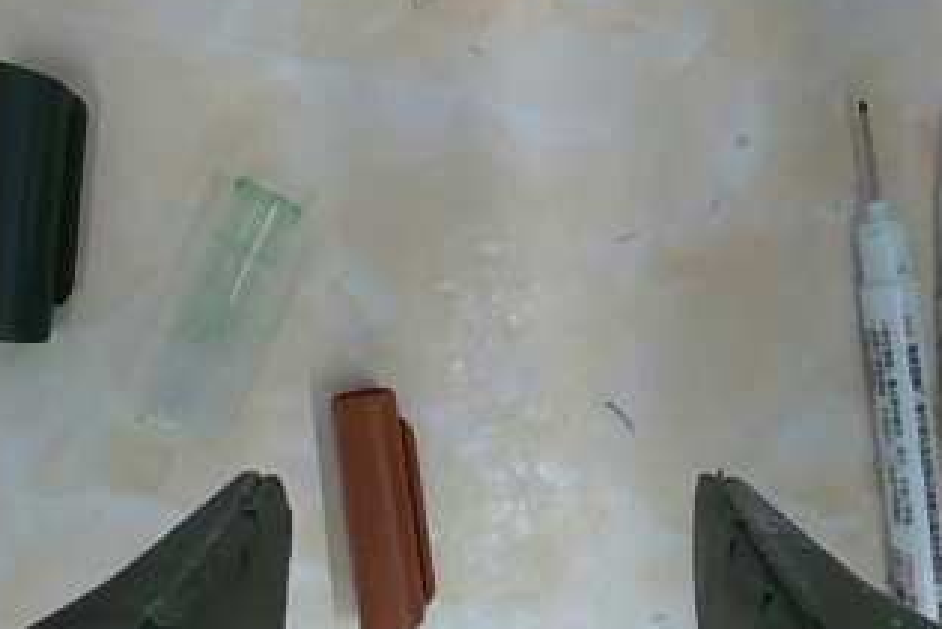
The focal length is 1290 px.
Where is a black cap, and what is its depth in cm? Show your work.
Pixel: (34, 111)
Opposite edges: (24, 342), (40, 71)
Size in the image = √((40 − 24)² + (342 − 71)²) = 271 px
Physical size ≈ 4.1 cm
Distance from the camera = focal length × physical size ÷ size in the image = 1290 × 4.1 ÷ 271 = 19.5 cm
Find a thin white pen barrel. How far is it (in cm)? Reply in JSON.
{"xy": [892, 314], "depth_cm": 24.6}
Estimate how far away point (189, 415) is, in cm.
21.2
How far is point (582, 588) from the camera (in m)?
0.239
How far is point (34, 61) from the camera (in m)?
0.201
